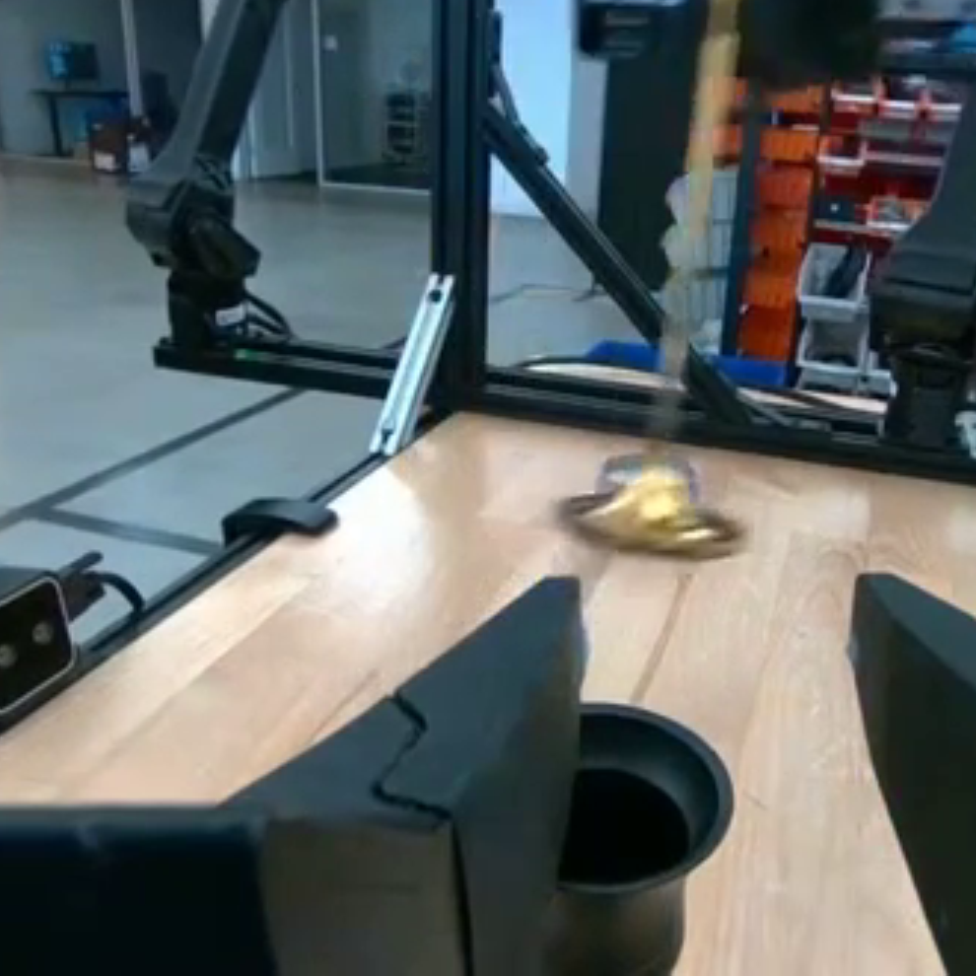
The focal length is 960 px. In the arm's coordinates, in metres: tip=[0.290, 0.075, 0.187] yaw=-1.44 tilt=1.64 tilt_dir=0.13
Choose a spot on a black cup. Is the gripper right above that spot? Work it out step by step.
Black cup: at (649, 823)
Spot straight below the gripper: (699, 787)
Error right in the picture: about -0.006 m
Error up in the picture: about 0.003 m
Picture right, in the arm's axes = (cos(yaw), sin(yaw)) = (cos(-1.44), sin(-1.44)) = (0.130, -0.991)
Picture up, in the arm's axes = (-sin(yaw), cos(yaw)) = (0.991, 0.130)
Move = error right * picture right + error up * picture up = -0.006 * (0.130, -0.991) + 0.003 * (0.991, 0.130) = (0.002, 0.006) m
Target = tip + move = (0.290, 0.075) + (0.002, 0.006) = (0.292, 0.081) m
Distance to move = sqrt(0.002^2 + 0.006^2) = 0.006 m
Lined up (within 0.02 m)? 0.006 < 0.02, so yes
